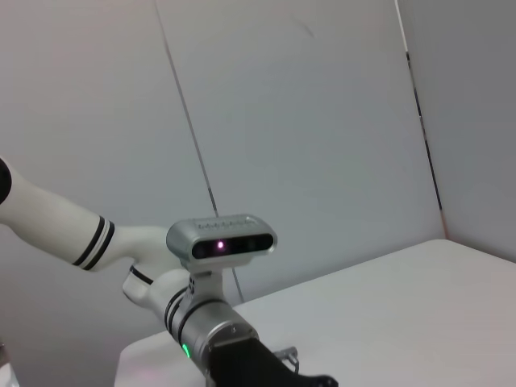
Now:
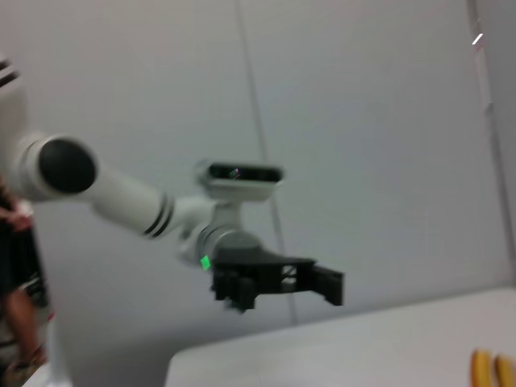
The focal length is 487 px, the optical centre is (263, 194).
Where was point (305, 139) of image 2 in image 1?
[232, 115]
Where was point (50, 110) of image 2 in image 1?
out of view
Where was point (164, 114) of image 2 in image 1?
[82, 106]
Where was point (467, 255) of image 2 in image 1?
[400, 210]
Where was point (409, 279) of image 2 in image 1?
[348, 239]
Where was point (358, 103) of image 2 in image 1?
[281, 74]
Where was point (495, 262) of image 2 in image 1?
[426, 213]
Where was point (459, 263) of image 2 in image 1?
[394, 218]
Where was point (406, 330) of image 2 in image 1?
[347, 290]
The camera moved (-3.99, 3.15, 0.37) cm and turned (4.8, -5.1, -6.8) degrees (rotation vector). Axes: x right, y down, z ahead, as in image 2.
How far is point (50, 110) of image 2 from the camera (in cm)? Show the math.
Same point in image 1: out of view, so can't triangulate
Estimated depth ~ 81.2 cm
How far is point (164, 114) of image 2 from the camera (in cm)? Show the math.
Same point in image 1: (82, 106)
Lens distortion: small
Corrected for the turn = (82, 106) rotated by (-4.8, 5.1, 6.8) degrees = (141, 132)
Shift in x = 141 - 164 = -23 px
Pixels from centre = 141 - 263 = -122 px
Depth = (focal length * move right - pixels from centre * move ahead) / shift = (487 * (-3.99) - (-122) * 0.37) / (-23) = (-1943.13 - (-45.14)) / (-23) = -1897.99 / (-23) = 82.5 cm
